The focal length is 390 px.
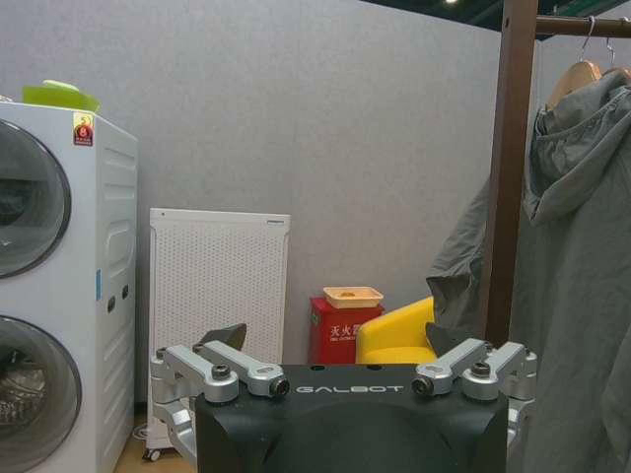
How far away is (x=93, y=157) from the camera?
3.830ft

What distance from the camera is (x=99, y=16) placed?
66.90 inches

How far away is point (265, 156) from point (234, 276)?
699 millimetres

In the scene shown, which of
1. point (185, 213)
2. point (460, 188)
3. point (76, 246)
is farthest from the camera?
point (460, 188)

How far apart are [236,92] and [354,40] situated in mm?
689

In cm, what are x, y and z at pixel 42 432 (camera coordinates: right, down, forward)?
(-84.7, 58.6, 119.1)

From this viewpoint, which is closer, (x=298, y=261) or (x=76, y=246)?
(x=76, y=246)

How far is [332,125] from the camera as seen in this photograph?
2053mm

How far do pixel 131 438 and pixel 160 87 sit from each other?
5.109ft

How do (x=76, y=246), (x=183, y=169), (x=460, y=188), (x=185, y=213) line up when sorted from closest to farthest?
(x=76, y=246), (x=185, y=213), (x=183, y=169), (x=460, y=188)

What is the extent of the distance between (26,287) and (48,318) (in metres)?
0.115

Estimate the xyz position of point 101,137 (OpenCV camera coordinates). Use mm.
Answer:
(-680, -331, 1214)

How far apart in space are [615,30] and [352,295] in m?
1.508

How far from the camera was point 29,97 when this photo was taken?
1.109 m

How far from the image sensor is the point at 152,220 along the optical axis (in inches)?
57.53

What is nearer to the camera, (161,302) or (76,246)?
(76,246)

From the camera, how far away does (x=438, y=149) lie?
224.2cm

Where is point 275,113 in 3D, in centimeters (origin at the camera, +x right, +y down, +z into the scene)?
(-21.0, -65.2, 196.4)

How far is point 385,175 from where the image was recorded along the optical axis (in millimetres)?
2171

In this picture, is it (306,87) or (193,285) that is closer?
(193,285)

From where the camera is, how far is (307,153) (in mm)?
2033

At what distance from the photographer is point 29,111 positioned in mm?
1097

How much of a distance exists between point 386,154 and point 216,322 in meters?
1.278
